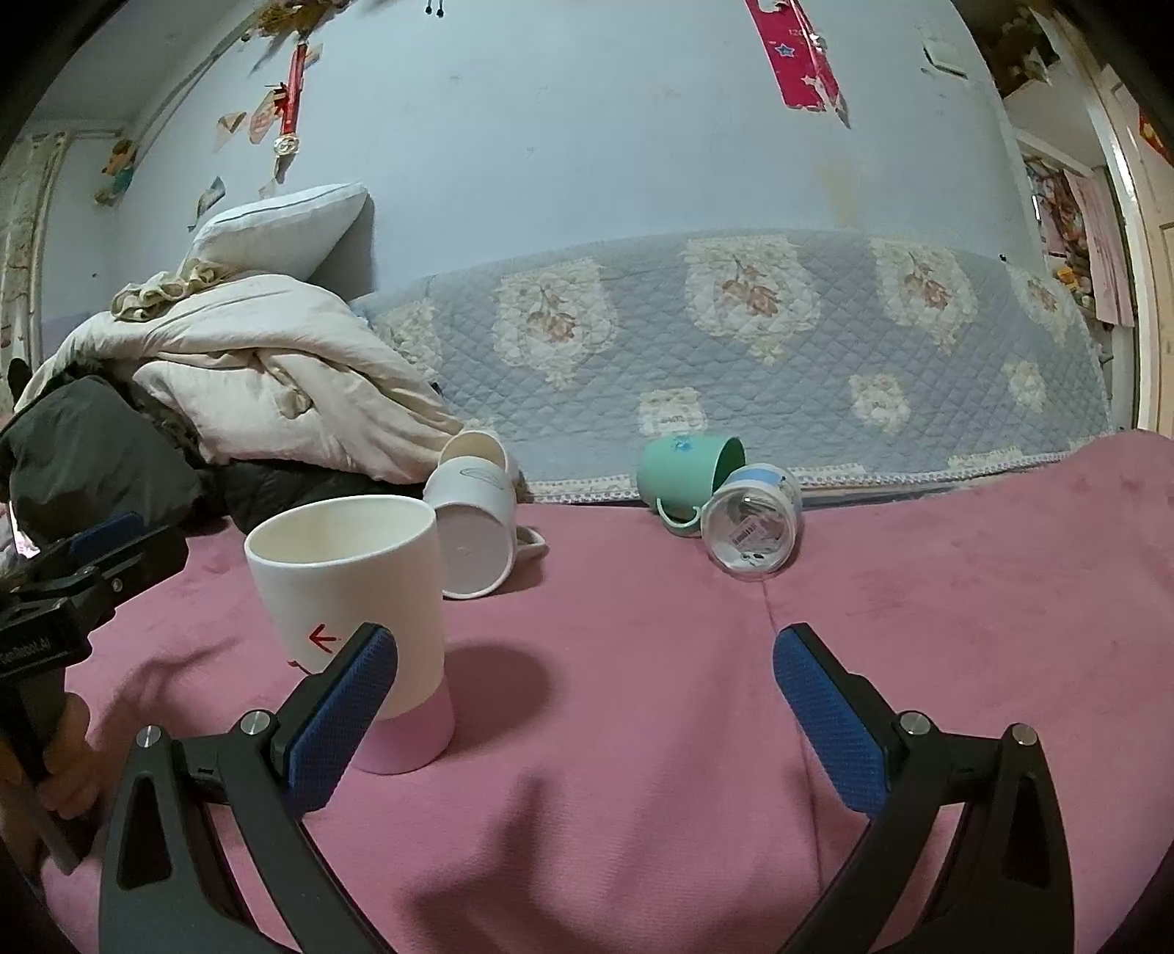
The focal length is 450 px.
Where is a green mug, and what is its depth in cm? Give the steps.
Pixel: (682, 468)
Edge pixels: (656, 512), (710, 434)
Apparent size = sqrt((710 - 656)^2 + (512 - 434)^2) = 95 px
Physical size ≈ 9.2 cm
Distance from the camera = focal length * physical size / apparent size = 450 * 9.2 / 95 = 43.6 cm
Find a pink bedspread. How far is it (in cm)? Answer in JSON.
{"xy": [629, 789], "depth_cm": 15.8}
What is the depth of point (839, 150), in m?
0.519
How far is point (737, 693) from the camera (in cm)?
22.1
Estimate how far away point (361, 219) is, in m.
0.750
